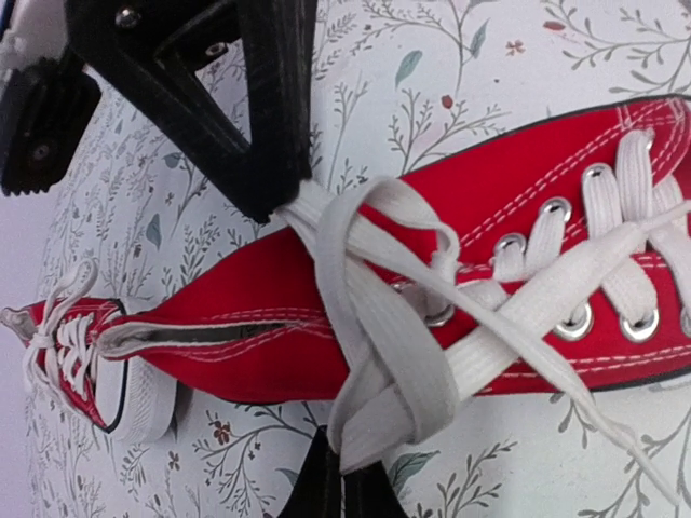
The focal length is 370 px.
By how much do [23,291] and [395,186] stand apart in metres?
0.564

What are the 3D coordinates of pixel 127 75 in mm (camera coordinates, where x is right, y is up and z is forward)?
(-52, 44, 72)

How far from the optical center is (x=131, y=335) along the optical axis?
108mm

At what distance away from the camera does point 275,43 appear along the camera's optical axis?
0.068 metres

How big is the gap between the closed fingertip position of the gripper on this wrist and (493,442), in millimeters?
53

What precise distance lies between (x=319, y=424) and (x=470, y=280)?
9.8 cm

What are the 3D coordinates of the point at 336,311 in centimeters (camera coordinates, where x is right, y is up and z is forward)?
(-0.1, -1.2, 7.4)

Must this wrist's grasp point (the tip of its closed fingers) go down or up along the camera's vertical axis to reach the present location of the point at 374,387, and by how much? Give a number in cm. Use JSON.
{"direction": "up", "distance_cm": 2.5}

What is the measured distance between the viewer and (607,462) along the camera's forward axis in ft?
0.274

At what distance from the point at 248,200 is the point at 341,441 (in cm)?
5.8

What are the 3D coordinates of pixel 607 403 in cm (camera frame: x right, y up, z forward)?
(8.5, -4.8, 9.0)

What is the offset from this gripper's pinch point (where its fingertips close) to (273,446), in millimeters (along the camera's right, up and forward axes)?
(-31, -34, 53)

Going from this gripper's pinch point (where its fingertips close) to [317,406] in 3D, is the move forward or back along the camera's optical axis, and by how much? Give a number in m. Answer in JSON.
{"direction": "forward", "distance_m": 0.049}

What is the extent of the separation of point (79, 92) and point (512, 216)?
150mm

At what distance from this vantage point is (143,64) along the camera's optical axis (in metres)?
0.073

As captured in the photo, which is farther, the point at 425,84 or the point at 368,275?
the point at 425,84

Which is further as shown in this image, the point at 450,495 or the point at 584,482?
the point at 450,495

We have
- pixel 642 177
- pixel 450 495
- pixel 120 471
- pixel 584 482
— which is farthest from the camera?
pixel 120 471

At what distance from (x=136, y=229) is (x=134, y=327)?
0.186 metres

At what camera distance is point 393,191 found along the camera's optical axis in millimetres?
79

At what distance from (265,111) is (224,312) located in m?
0.071

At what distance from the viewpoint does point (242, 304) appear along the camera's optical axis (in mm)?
119

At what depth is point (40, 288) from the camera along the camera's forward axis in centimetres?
39.3

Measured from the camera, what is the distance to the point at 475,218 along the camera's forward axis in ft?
0.331

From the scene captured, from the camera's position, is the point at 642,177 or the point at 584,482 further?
the point at 584,482

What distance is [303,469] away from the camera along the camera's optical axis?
70 millimetres

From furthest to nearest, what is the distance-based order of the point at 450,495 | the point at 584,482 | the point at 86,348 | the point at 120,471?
the point at 120,471, the point at 86,348, the point at 450,495, the point at 584,482
